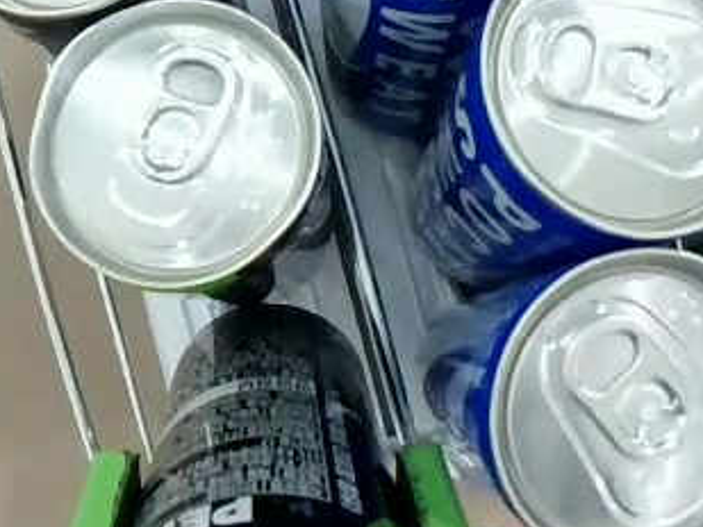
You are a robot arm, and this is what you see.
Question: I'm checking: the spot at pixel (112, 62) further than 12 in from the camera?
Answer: No

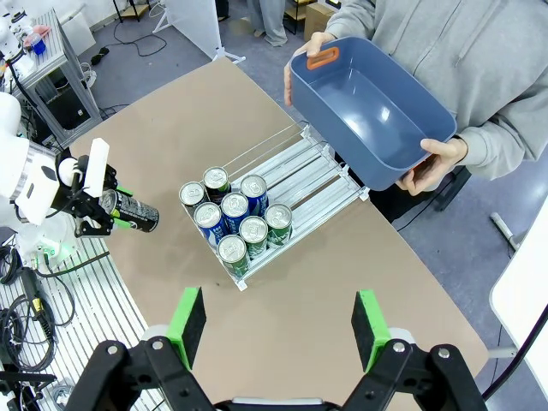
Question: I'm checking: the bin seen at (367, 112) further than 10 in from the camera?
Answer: Yes

